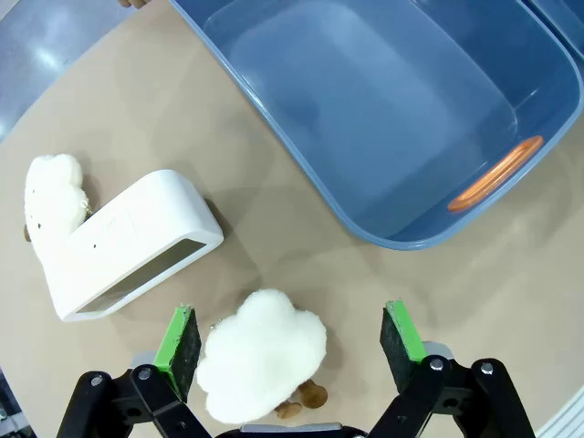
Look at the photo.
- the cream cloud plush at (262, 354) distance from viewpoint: 0.196 m
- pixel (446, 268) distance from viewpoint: 0.231 m
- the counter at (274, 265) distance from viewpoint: 0.244 m
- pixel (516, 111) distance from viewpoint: 0.224 m
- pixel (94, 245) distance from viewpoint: 0.186 m
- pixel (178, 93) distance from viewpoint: 0.270 m
